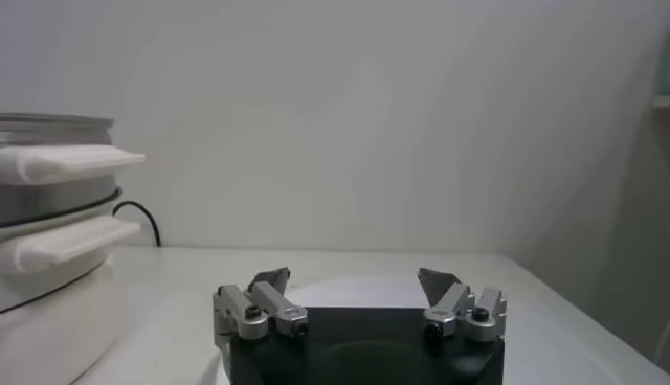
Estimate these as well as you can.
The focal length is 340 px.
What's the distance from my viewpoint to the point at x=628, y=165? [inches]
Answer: Looks like 23.8 inches.
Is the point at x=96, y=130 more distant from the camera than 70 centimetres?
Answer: no
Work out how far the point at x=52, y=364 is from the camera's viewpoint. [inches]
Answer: It's about 10.3 inches away.
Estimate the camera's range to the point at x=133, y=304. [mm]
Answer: It's about 421 millimetres away.
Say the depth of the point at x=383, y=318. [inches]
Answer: It's roughly 6.1 inches from the lens.
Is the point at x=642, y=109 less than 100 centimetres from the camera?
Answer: yes
